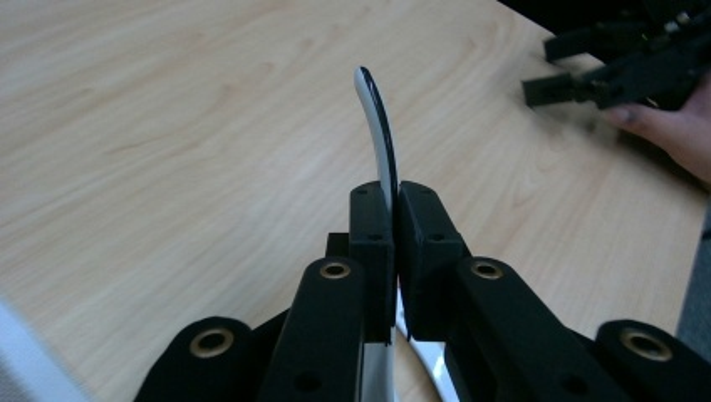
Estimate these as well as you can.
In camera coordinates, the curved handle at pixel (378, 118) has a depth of 111 mm.
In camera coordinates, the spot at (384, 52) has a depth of 336 mm.
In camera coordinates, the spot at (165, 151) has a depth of 244 mm.
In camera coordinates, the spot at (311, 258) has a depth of 222 mm.
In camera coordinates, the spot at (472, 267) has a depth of 75 mm.
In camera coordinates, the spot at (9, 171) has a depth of 220 mm.
